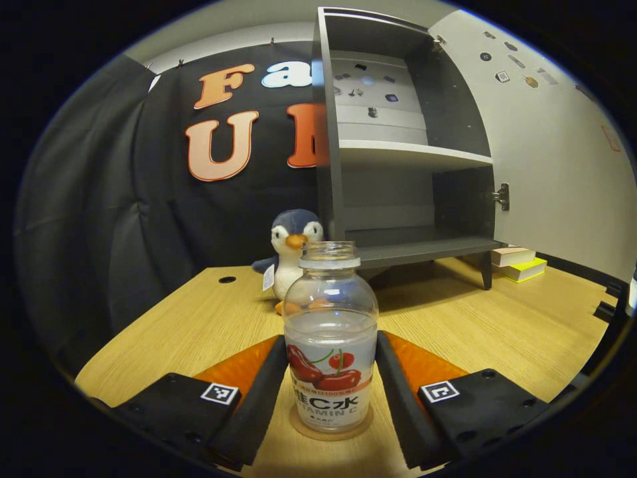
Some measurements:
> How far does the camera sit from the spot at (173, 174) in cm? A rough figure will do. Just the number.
72
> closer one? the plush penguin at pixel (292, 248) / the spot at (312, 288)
spot at (312, 288)
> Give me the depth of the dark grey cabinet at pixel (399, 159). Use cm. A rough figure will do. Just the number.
38
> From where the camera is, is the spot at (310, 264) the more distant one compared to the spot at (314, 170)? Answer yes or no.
No
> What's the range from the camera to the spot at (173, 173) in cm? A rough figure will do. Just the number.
72
